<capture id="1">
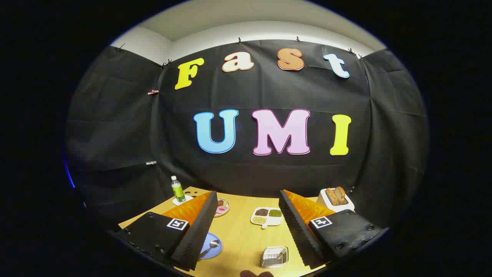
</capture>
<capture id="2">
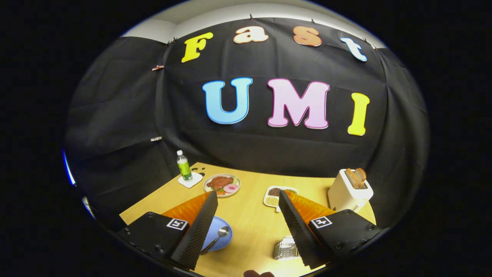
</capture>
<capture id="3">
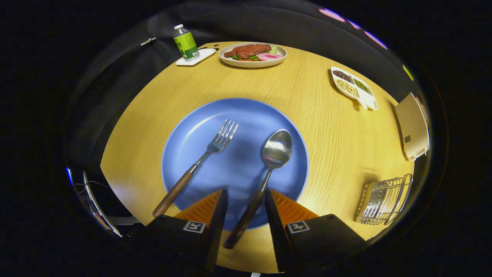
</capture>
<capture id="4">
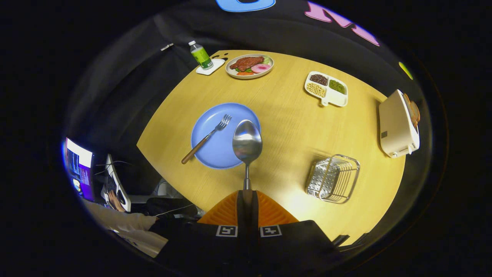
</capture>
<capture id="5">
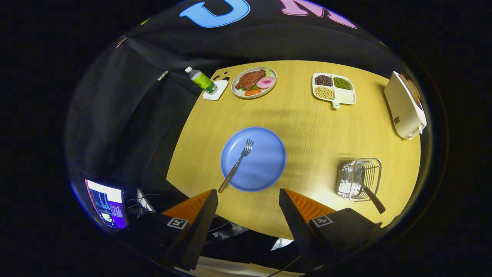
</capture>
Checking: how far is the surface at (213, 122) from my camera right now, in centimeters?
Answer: 50.1
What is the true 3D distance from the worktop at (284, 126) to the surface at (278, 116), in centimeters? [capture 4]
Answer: 4.4
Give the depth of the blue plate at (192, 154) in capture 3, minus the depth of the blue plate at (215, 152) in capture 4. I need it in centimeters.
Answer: -15.7
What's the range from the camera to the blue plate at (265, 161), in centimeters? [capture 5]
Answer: 34.7
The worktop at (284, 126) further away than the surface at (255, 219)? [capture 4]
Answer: yep
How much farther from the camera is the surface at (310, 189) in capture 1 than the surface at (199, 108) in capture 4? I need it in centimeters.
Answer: 34.2
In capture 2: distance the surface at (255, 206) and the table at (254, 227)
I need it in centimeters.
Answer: 12.8
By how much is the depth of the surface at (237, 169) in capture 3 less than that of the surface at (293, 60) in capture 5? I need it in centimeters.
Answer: 29.9
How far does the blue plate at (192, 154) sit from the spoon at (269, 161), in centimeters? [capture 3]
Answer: 11.3
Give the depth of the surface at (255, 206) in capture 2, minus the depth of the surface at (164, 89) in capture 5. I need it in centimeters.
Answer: -22.9
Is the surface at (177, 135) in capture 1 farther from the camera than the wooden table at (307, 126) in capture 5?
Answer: yep
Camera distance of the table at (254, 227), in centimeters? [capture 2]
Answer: 36.9
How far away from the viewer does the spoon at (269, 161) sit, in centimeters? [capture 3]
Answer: 16.1
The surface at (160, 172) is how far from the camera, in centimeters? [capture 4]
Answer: 36.1
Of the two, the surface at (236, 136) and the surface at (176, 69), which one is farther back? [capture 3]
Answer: surface at (176, 69)
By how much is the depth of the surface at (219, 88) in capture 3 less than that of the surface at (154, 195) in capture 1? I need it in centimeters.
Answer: 59.6
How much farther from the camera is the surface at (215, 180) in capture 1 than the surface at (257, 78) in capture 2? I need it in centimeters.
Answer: 23.5
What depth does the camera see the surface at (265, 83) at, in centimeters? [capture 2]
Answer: 64.7
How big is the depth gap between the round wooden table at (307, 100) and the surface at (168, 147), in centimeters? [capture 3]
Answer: 5.5
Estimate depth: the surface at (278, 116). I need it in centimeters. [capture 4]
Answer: 34.3
